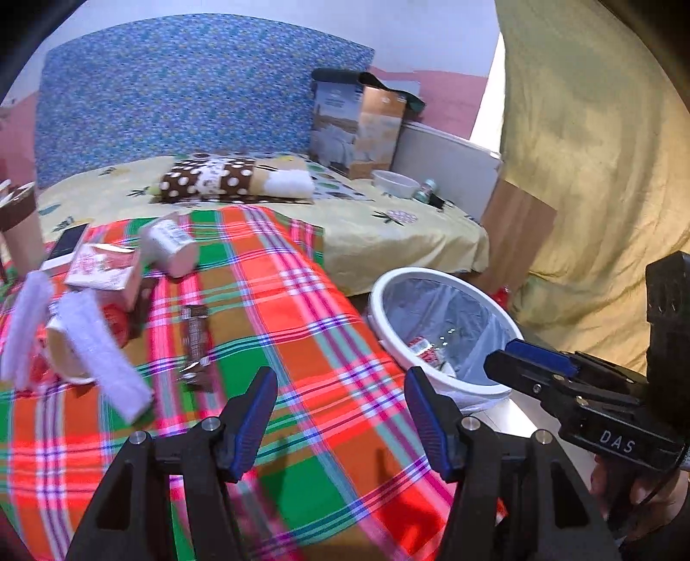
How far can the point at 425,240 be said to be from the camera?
32.64 inches

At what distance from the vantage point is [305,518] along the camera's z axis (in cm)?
12.4

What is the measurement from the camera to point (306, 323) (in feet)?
0.869

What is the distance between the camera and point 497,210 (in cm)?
95.9

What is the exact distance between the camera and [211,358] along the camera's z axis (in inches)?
8.11

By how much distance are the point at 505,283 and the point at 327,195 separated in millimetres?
838

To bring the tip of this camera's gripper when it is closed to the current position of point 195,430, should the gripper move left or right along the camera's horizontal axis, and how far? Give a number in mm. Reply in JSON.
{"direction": "left", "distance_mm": 46}

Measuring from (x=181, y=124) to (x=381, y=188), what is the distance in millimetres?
1068

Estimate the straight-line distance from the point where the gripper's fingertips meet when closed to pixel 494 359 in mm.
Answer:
90

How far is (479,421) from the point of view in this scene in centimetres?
7.4

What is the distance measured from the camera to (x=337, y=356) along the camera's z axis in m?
0.243

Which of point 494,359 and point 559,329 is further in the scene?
point 559,329

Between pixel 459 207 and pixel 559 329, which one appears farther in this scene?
pixel 459 207

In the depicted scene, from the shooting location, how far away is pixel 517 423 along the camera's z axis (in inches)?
31.13

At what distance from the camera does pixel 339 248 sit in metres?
0.662

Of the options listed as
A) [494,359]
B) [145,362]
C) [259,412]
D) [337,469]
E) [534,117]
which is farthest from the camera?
[534,117]

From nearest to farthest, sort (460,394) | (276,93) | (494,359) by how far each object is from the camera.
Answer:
(494,359), (460,394), (276,93)

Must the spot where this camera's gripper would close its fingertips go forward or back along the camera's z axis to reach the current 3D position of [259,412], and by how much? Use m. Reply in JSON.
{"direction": "back", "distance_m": 0.041}

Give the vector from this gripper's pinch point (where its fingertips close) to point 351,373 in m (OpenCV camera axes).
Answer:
(0.008, 0.028, 0.101)

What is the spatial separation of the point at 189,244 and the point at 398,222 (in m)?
0.695

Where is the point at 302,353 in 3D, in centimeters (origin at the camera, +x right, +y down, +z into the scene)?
(-3.7, 4.5, 23.6)

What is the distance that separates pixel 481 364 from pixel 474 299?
0.111m

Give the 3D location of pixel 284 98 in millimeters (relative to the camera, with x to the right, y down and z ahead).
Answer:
(-317, -1117, 1106)

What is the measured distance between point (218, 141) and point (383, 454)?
1491 mm

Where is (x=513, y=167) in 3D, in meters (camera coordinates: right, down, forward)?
(0.747, -0.593, 0.871)

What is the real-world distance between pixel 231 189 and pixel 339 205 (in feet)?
1.148

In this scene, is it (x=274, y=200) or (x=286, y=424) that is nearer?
(x=286, y=424)
